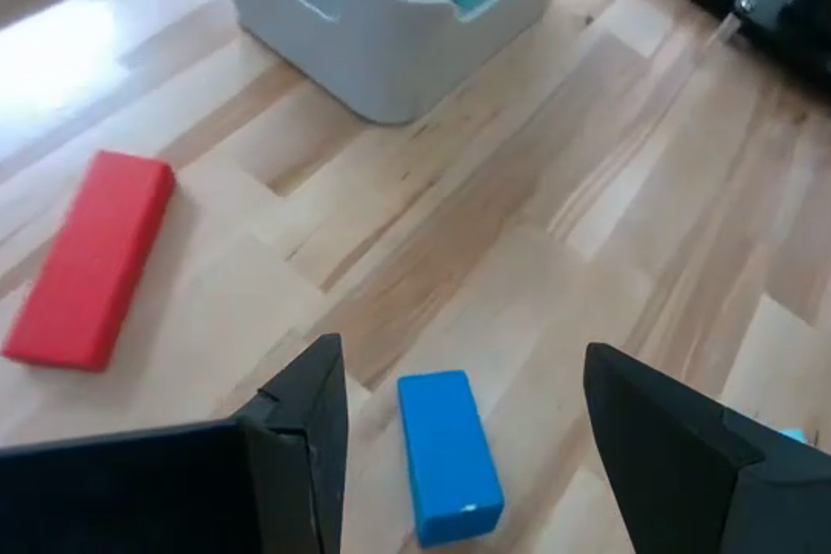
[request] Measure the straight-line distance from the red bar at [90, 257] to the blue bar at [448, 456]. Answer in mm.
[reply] 157 mm
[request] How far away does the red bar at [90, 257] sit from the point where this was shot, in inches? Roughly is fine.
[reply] 8 in
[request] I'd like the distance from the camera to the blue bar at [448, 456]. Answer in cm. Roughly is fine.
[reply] 19 cm
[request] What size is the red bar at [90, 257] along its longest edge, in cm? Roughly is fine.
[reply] 9 cm
